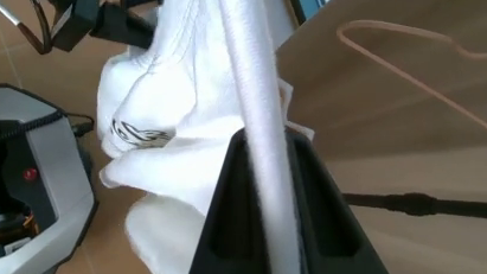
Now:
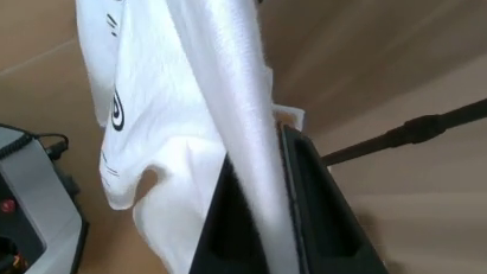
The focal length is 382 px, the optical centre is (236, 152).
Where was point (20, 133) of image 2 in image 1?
[53, 109]
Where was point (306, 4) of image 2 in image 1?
[341, 41]
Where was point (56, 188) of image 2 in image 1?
[76, 165]
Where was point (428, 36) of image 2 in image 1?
[445, 106]
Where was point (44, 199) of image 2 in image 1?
[63, 174]
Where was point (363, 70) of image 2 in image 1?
[380, 114]
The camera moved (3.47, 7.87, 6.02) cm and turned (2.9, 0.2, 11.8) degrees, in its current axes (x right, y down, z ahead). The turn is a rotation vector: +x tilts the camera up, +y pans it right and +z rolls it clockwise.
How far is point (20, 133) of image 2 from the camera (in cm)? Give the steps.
In image 1: (53, 109)
Lens distortion: small
With the camera's turn undone = (53, 109) rotated by (-2.9, -0.2, -11.8) degrees = (49, 167)
Shift in y = 167 − 133 = 34 px
Pixels from centre = 167 − 152 = 15 px
Depth = (focal length × move down − pixels from centre × move ahead) / shift = (382 × 7.87 − 15 × 6.02) / 34 = (3006.34 − 90.3) / 34 = 2916.04 / 34 = 85.8 cm
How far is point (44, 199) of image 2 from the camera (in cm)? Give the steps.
In image 1: (63, 174)
Lens distortion: small
With the camera's turn undone = (63, 174) rotated by (-2.9, -0.2, -11.8) degrees = (70, 229)
Shift in y = 229 − 199 = 30 px
Pixels from centre = 229 − 152 = 77 px
Depth = (focal length × move down − pixels from centre × move ahead) / shift = (382 × 7.87 − 77 × 6.02) / 30 = (3006.34 − 463.54) / 30 = 2542.8 / 30 = 84.8 cm
